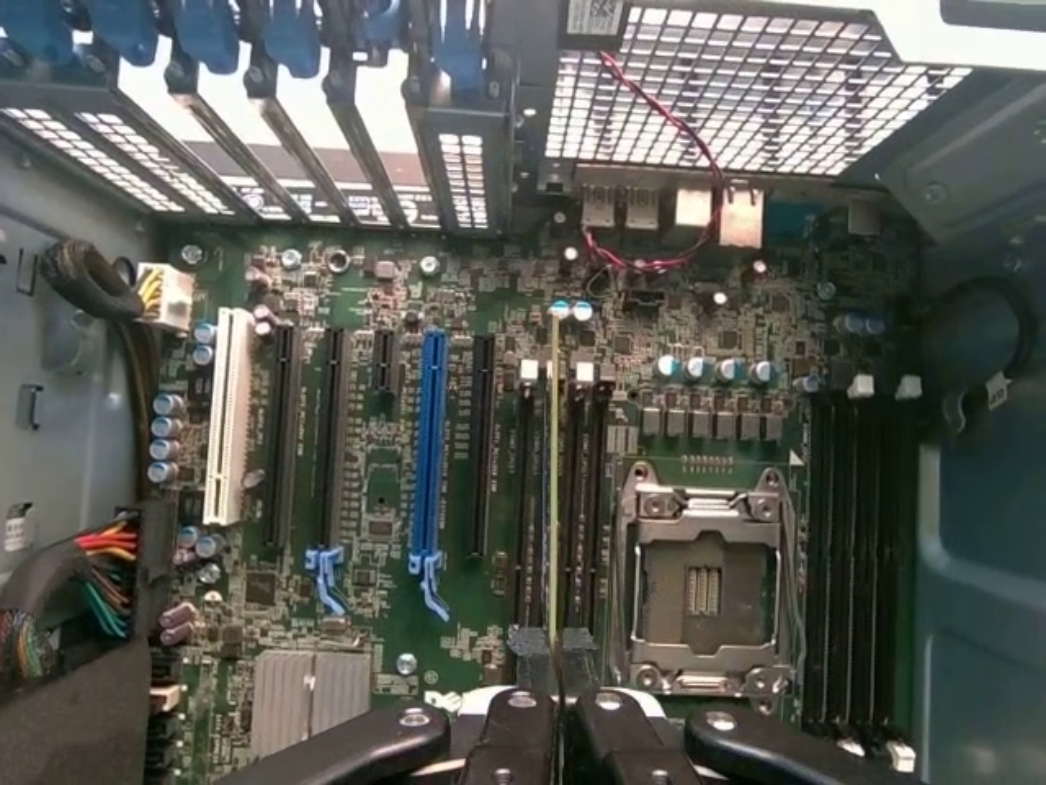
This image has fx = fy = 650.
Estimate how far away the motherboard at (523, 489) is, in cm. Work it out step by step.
Physical size ≈ 26.5 cm
Opposite edges: (178, 506), (809, 475)
Apparent size = √((809 - 178)² + (506 - 475)²) = 632 px
Distance = focal length × physical size / apparent size = 650 × 26.5 / 632 = 27.3 cm
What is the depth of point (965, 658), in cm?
24.3
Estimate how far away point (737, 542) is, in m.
0.268
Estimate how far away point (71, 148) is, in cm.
20.2
